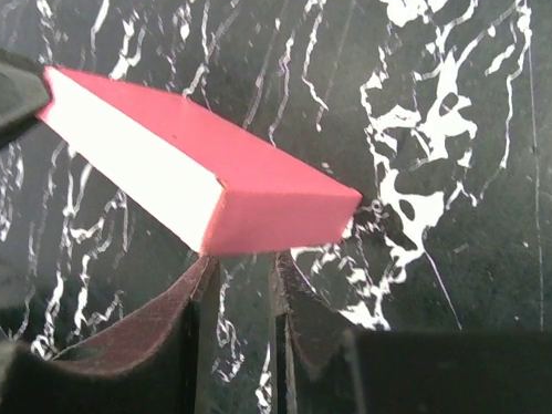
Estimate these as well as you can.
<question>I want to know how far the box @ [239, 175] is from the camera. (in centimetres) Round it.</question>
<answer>Roughly 15 centimetres.</answer>
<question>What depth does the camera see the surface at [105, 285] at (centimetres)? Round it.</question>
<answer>It's roughly 32 centimetres from the lens.</answer>
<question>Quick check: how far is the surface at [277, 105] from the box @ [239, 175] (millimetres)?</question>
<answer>I get 88 millimetres.</answer>
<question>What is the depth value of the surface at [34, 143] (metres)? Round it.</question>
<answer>0.38 metres.</answer>
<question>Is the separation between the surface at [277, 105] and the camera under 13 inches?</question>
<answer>yes</answer>
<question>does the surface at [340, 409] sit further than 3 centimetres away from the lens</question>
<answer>yes</answer>
